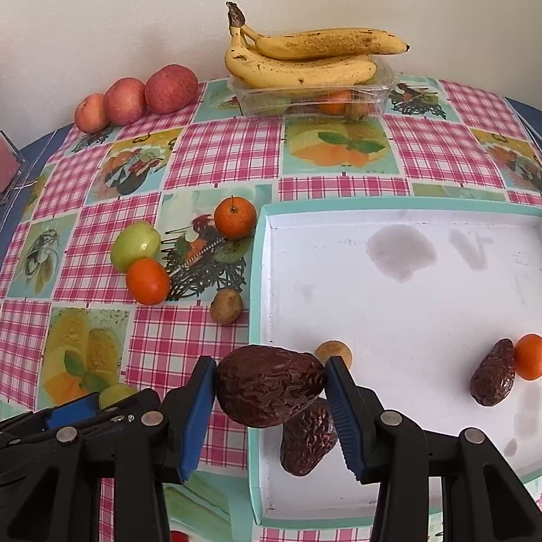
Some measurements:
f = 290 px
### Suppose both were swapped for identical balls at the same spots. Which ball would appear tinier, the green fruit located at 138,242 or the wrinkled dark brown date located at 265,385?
The green fruit

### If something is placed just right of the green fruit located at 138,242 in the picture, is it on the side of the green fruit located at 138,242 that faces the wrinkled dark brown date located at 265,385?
Yes

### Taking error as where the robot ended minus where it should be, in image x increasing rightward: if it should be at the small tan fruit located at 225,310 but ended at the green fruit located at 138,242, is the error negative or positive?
Negative

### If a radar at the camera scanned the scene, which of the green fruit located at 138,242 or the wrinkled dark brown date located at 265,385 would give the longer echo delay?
The green fruit

